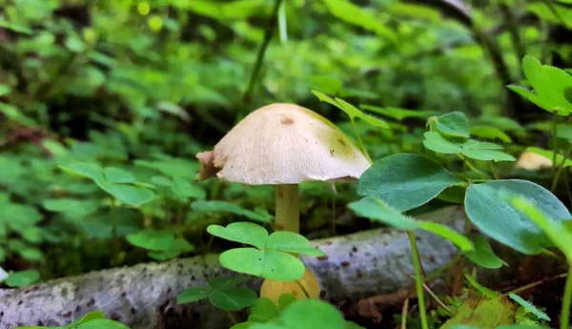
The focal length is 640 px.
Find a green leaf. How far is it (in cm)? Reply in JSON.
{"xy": [406, 221], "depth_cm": 12.3}
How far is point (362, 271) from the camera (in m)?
0.193
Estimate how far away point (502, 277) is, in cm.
19.3
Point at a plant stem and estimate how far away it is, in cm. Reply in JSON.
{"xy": [555, 141], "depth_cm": 17.0}
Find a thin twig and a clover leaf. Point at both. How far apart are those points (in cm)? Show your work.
Thin twig: pixel (536, 284), depth ≈ 15.9 cm
Clover leaf: pixel (264, 251), depth ≈ 14.6 cm
Offset across the image ≈ 6.8 cm
Depth offset = 15.9 - 14.6 = 1.3 cm
Distance = sqrt(offset across the image^2 + depth offset^2) = sqrt(6.8^2 + 1.3^2) = 6.9 cm
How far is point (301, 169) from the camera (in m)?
0.158
